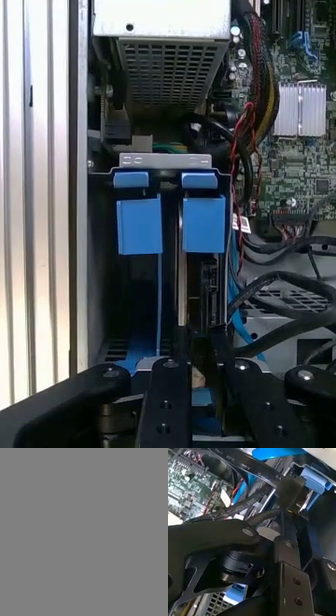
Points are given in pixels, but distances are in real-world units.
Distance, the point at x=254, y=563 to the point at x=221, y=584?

0.6 inches.

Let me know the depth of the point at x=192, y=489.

12.5 inches.

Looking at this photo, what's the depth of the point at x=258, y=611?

3.3 inches.

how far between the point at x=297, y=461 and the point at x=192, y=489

7.4 inches.

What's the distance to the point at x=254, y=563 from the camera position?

4.3 inches.

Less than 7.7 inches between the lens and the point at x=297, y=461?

Yes.

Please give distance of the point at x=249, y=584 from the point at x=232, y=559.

0.6 inches.

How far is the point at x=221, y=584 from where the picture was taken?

4.2 inches.

